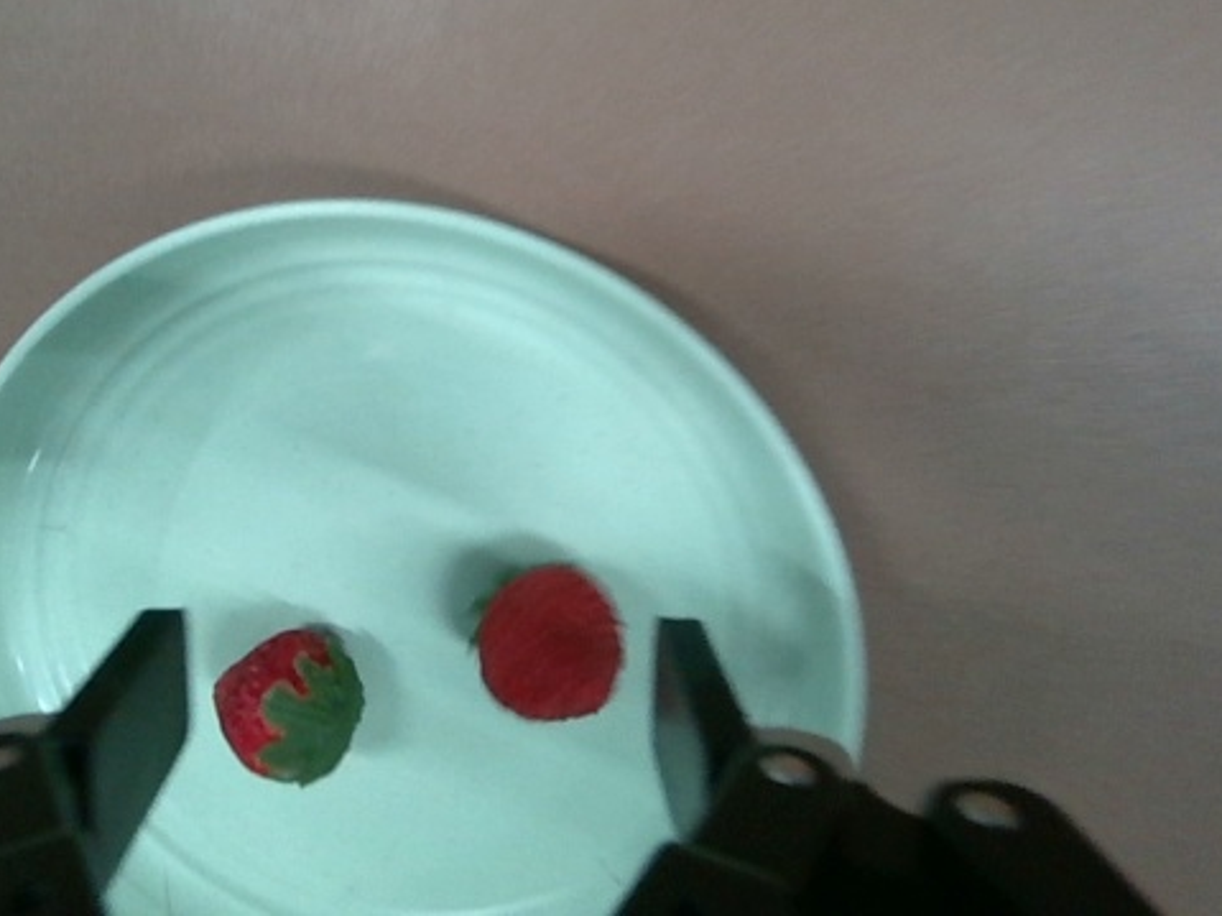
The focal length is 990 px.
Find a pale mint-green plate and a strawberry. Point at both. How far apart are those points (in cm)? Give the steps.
Pale mint-green plate: at (307, 412), depth ≈ 21.9 cm
Strawberry: at (289, 700), depth ≈ 20.5 cm
Gap in the image plane ≈ 5.9 cm
Depth gap = 21.9 − 20.5 = 1.4 cm
Straight-line distance = √(gap in the image plane² + depth gap²) = √(5.9² + 1.4²) = 6.1 cm
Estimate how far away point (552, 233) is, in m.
0.21
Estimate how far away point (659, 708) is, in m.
0.15
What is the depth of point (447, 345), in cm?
21.0
